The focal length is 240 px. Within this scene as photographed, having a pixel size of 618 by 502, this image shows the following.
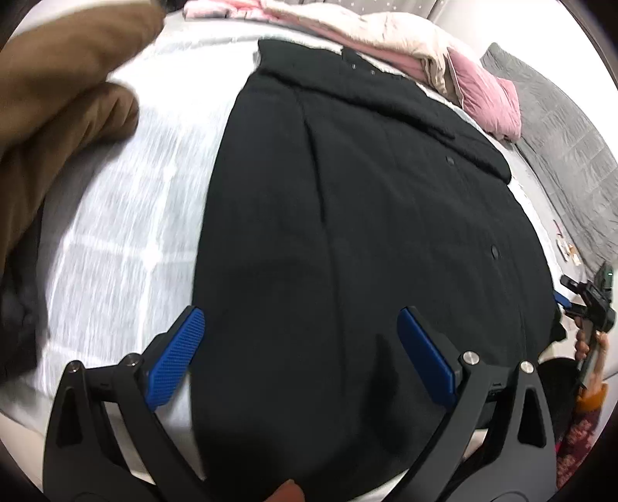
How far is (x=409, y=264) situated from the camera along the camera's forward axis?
152mm

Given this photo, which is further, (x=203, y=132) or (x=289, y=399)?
(x=203, y=132)

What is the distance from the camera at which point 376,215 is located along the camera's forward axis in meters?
0.167

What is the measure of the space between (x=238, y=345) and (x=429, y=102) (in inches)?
23.32

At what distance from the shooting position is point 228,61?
0.278 meters

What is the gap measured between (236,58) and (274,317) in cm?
40.6

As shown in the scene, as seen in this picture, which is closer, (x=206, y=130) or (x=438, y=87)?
(x=206, y=130)

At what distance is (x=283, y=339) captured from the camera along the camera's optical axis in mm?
111

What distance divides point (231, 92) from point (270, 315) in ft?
0.803

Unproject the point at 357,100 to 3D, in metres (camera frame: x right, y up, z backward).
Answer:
(0.076, 0.198, -0.267)

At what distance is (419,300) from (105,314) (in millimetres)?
188

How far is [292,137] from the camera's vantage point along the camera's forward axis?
18.6 cm

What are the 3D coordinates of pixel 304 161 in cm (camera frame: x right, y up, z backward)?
(0.4, 6.7, -17.4)

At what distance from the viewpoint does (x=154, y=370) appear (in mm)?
62

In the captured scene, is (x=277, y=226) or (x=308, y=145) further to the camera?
(x=308, y=145)

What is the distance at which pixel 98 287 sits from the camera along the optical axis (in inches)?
3.77

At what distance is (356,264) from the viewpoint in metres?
0.139

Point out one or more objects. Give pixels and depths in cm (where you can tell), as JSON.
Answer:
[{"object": "pale grey checked bedspread", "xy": [128, 216], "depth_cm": 11.7}, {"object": "brown garment", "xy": [66, 77]}, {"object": "black coat", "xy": [367, 216], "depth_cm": 16.3}]
